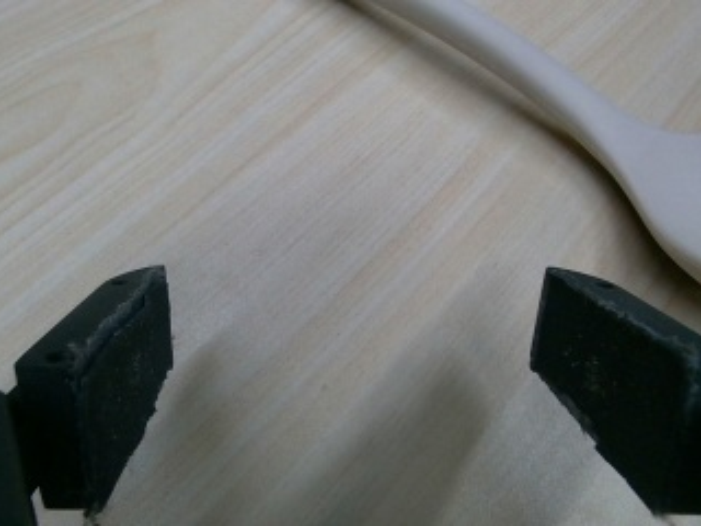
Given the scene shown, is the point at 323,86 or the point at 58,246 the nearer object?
the point at 58,246

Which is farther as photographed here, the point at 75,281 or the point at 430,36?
the point at 430,36

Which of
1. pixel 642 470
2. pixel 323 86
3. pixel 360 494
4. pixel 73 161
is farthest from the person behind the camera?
pixel 323 86

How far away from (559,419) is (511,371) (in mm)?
15

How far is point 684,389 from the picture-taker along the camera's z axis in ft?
0.220

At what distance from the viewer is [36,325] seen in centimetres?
11.1

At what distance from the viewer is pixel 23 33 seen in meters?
0.150

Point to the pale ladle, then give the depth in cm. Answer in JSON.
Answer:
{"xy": [636, 154], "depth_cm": 15.4}

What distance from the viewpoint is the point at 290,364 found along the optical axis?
116 mm

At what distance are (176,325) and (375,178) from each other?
6.9cm

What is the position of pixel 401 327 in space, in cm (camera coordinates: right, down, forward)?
(1.3, 1.7, 12.3)

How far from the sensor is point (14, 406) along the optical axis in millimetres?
60

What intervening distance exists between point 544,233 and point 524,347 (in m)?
0.035

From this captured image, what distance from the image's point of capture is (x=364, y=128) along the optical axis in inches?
5.84

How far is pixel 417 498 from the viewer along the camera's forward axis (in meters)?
0.108

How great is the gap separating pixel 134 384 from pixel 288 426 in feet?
0.147

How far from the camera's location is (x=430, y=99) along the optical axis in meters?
0.156

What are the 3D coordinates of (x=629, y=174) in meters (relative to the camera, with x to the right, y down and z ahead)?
(0.083, -0.027, 0.149)
